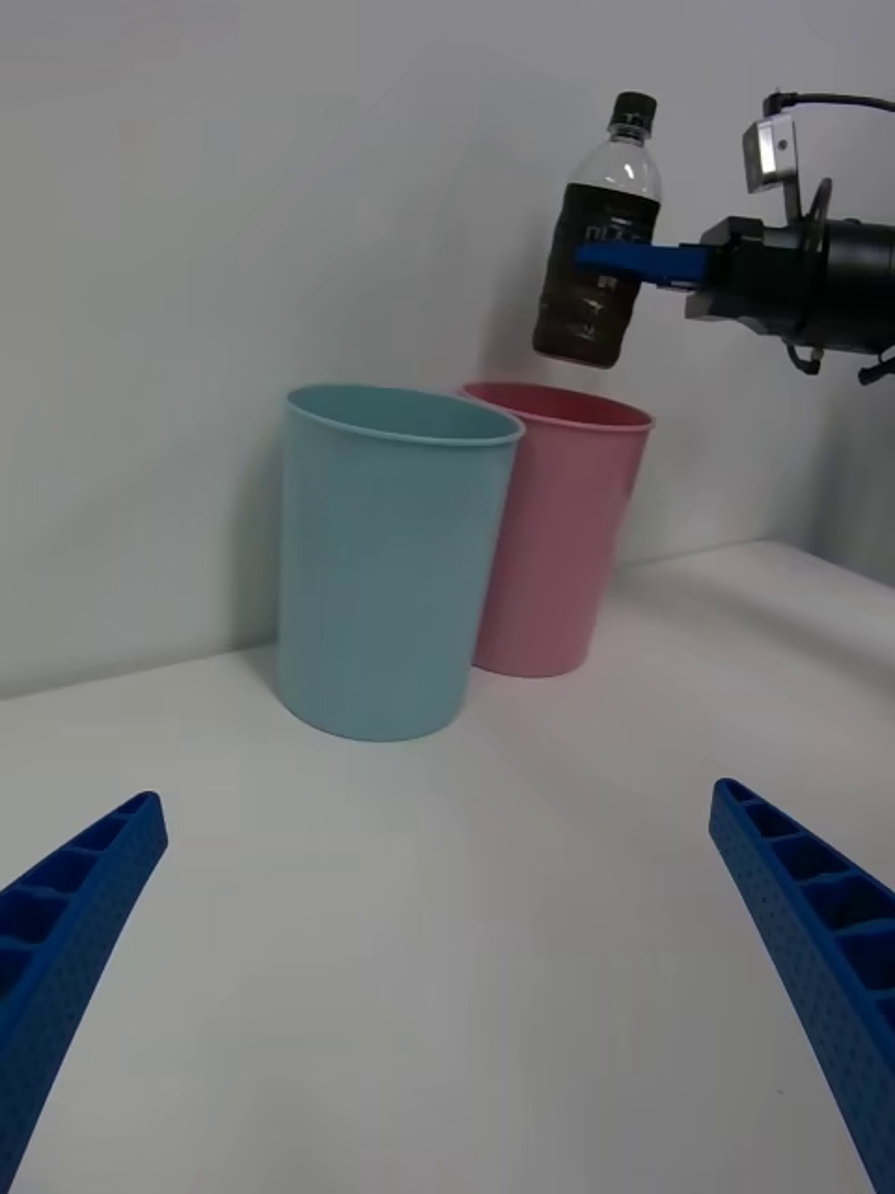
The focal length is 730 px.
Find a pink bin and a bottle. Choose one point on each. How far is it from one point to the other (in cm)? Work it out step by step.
Pink bin: at (573, 478), depth ≈ 52.7 cm
Bottle: at (619, 189), depth ≈ 48.4 cm
Gap across the image ≈ 18.7 cm
Depth gap = 52.7 - 48.4 = 4.3 cm
Straight-line distance = √(gap across the image² + depth gap²) = √(18.7² + 4.3²) = 19.2 cm
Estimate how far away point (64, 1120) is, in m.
0.254
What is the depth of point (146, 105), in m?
0.429
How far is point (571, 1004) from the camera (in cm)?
32.5
